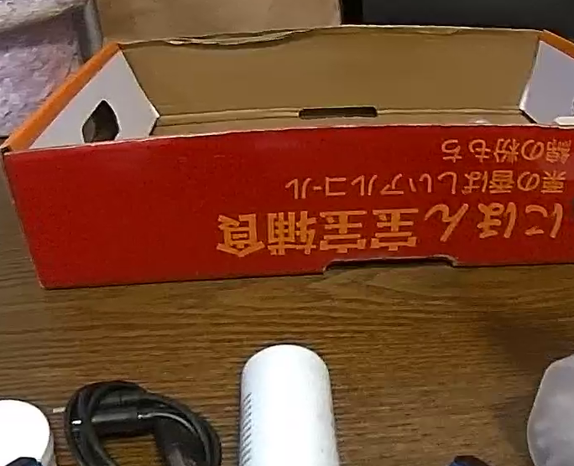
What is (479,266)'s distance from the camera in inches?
11.13

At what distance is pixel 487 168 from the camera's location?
255 millimetres

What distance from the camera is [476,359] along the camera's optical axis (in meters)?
0.227

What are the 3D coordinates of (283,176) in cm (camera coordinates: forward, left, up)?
(25.4, 0.1, 2.3)

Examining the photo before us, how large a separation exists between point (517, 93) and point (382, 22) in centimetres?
12.1

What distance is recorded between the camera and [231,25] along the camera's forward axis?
19.59 inches

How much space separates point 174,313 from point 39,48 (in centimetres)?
32.4

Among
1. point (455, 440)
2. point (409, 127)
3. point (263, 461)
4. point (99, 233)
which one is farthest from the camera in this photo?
point (99, 233)

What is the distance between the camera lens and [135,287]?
0.281 m

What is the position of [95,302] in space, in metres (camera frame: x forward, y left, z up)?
(0.272, 0.086, -0.031)

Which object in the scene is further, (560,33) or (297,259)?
(560,33)

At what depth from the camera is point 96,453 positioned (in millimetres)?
166

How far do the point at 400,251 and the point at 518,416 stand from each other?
9.8cm

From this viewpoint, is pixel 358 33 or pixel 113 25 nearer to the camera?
pixel 358 33

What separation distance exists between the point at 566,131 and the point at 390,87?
23.7 centimetres

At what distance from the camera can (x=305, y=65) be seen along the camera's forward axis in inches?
18.13

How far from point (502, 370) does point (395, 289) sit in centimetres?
6.5

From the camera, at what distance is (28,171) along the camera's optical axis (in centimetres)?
24.7

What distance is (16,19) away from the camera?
43.7cm

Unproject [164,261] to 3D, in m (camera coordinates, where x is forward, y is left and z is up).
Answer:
(0.275, 0.054, -0.012)

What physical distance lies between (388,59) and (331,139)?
24.1 centimetres

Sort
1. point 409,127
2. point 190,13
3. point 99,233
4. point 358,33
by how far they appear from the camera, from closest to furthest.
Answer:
point 409,127 → point 99,233 → point 358,33 → point 190,13

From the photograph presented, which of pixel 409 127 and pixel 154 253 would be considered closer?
pixel 409 127
